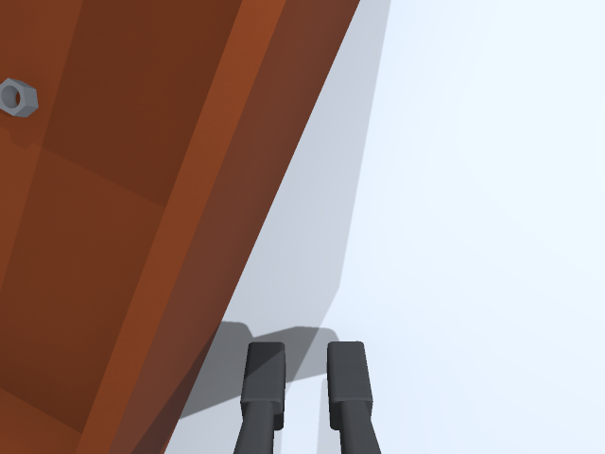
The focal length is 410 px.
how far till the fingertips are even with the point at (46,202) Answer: 3.5 cm
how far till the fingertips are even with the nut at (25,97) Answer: 4.3 cm
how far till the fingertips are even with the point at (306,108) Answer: 2.6 cm
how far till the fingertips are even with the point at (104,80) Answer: 4.5 cm
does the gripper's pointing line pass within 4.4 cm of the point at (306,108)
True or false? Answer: false
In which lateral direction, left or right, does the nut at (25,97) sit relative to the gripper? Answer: left
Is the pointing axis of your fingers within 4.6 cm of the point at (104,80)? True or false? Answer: false
